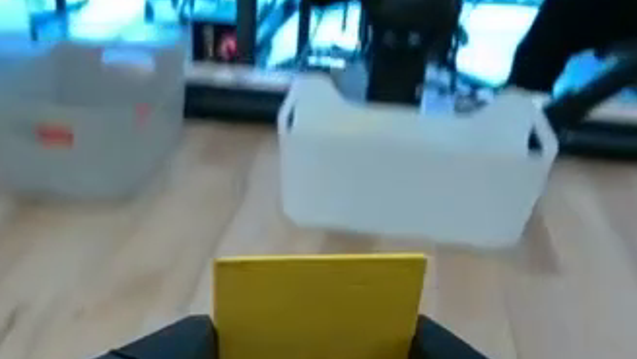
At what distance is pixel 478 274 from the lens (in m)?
0.462

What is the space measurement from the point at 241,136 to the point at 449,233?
0.264 m

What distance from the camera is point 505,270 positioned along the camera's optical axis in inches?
18.41

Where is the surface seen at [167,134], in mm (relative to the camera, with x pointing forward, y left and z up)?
(592, 144, 42)

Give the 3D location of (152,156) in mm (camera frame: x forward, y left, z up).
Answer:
(550, 148, 21)

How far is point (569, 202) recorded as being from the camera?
576mm

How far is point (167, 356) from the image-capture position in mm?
81

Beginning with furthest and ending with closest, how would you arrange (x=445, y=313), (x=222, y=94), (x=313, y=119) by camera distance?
1. (x=222, y=94)
2. (x=313, y=119)
3. (x=445, y=313)

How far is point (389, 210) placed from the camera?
47.8cm

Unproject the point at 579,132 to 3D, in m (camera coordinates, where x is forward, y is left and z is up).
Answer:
(0.669, -0.258, 0.045)

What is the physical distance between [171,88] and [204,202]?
0.134 m

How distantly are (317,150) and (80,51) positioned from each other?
12.98 inches

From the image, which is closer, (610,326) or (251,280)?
(251,280)

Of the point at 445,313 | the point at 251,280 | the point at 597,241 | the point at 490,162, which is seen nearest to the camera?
the point at 251,280

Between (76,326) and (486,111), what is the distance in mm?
384

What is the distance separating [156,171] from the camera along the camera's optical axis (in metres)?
0.569

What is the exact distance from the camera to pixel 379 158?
0.456 metres

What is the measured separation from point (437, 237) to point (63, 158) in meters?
0.299

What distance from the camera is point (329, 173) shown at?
1.536 feet

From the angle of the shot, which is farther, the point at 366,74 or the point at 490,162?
the point at 366,74

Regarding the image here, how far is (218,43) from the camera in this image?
2.728 metres

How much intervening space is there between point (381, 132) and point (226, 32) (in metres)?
2.220

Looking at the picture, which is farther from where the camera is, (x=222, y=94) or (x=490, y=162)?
(x=222, y=94)
